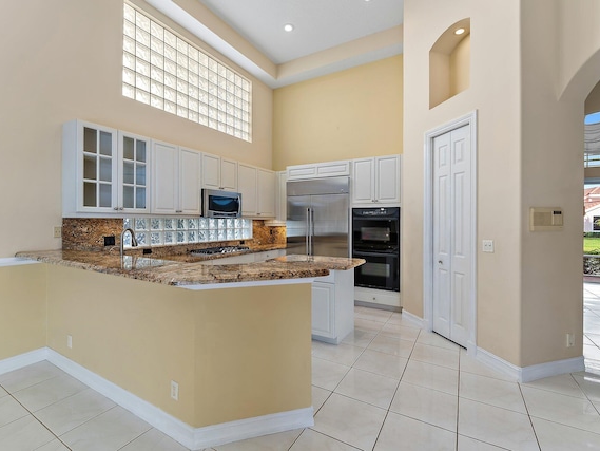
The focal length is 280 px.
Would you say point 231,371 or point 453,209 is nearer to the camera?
point 231,371

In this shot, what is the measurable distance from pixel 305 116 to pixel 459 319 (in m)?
4.41

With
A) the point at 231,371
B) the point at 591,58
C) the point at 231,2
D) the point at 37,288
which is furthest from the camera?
the point at 231,2

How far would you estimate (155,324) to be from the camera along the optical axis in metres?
1.84

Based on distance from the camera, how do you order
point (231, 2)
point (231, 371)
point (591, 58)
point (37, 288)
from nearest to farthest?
point (231, 371), point (591, 58), point (37, 288), point (231, 2)

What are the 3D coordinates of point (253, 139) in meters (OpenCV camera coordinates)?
(-0.89, -1.67, 5.51)

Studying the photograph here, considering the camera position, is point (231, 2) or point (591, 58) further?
point (231, 2)

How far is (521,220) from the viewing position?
2.35 meters

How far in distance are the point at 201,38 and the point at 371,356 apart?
16.4ft

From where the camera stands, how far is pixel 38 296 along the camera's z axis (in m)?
2.86

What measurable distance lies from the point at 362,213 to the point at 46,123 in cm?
391

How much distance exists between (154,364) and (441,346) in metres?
2.77

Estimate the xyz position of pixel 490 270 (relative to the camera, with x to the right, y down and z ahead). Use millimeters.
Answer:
(1815, 429, 2617)

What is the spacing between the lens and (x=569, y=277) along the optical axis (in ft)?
8.09

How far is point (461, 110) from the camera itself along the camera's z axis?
295 centimetres

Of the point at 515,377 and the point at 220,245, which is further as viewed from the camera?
the point at 220,245

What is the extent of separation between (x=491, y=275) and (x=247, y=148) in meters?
4.37

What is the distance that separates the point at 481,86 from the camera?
106 inches

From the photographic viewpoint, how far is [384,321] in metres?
3.79

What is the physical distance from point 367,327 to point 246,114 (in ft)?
14.2

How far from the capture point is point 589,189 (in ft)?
21.5

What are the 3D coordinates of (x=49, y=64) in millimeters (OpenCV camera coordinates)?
(-2490, -1596, 2876)

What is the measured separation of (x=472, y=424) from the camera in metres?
1.81
